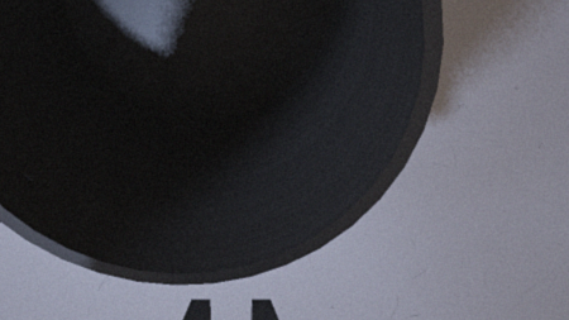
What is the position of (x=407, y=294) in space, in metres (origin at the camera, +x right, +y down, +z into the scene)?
(0.051, 0.056, 0.218)

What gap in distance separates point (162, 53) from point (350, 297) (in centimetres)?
12.8

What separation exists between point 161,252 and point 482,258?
151 millimetres

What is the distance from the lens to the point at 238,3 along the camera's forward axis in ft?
0.490

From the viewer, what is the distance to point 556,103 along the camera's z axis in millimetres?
180

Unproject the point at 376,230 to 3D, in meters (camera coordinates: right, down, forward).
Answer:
(0.035, 0.027, 0.201)

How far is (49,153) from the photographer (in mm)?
110

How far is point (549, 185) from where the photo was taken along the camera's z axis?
19.7cm

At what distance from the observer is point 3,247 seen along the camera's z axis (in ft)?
0.622

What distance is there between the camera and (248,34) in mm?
154

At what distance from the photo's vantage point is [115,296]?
0.206 metres

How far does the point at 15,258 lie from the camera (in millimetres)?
193

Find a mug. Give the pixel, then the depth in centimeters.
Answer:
(166,76), 15.8 centimeters
